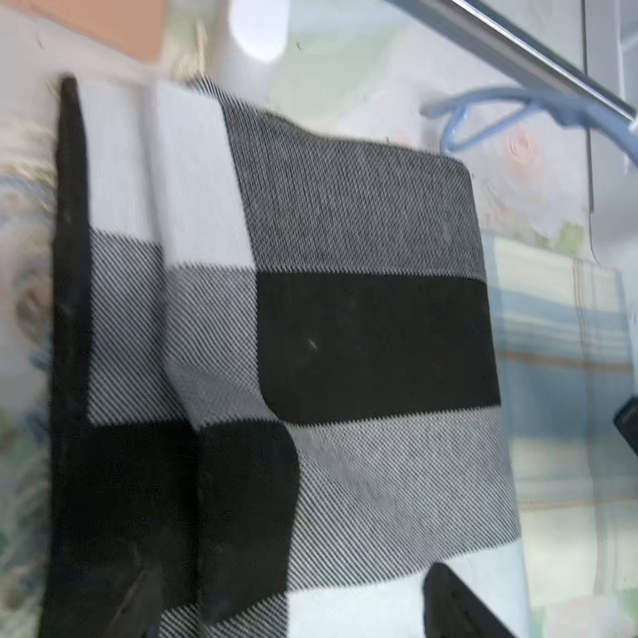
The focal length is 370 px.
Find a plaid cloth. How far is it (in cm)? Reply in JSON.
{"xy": [282, 458], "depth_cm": 16.5}
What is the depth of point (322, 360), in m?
0.192
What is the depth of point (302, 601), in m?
0.168
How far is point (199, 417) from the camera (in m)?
0.154
